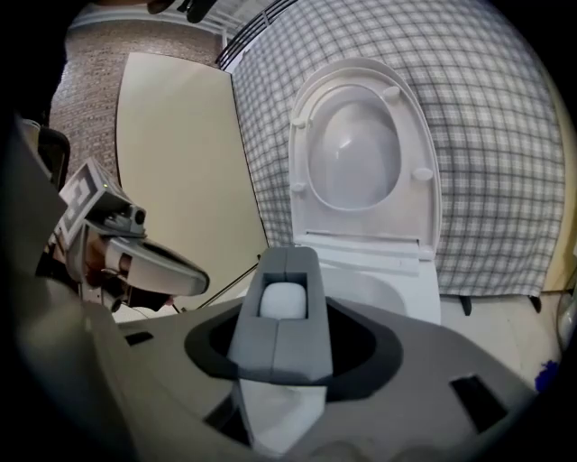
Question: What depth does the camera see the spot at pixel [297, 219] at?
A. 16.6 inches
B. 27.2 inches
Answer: A

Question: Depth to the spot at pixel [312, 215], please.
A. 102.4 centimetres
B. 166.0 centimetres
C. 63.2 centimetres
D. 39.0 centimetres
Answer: D

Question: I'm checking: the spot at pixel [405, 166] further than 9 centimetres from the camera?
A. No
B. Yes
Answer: B

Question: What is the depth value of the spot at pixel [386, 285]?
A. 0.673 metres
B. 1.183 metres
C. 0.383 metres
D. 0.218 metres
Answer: D

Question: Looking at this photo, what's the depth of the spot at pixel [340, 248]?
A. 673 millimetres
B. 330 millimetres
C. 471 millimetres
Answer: B

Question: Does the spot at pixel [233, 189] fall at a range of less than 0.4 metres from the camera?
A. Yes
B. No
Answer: B

